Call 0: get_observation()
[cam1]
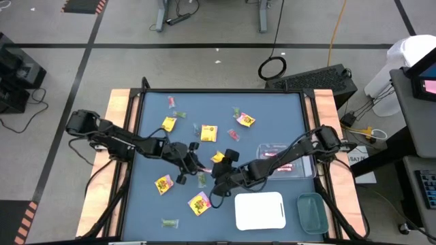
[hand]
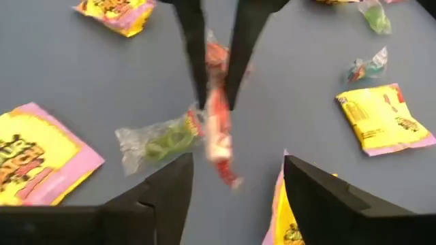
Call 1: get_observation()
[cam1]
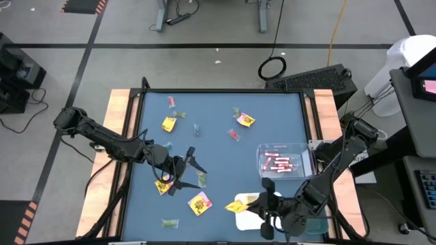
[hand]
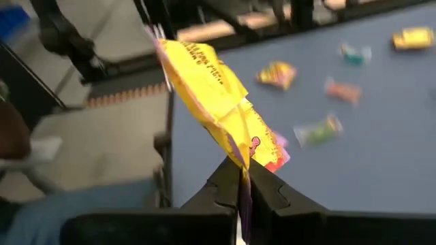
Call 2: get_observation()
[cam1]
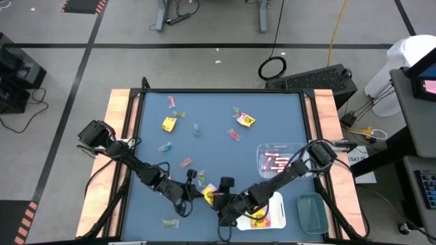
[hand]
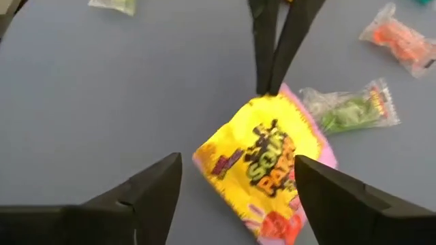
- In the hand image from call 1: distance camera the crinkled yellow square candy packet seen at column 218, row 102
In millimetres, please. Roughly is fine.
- About 95 millimetres
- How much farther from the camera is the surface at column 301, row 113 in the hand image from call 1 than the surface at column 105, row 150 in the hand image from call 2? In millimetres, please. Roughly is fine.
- 268 millimetres
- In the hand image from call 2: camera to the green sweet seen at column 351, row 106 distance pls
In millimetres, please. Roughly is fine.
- About 169 millimetres
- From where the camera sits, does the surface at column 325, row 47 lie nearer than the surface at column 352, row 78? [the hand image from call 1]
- Nope
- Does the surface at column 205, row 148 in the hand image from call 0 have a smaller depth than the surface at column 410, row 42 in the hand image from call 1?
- Yep
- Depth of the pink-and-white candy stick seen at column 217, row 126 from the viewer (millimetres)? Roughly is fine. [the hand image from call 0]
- About 109 millimetres
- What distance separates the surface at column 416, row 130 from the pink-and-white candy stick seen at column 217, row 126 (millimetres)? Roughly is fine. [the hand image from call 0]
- About 241 millimetres
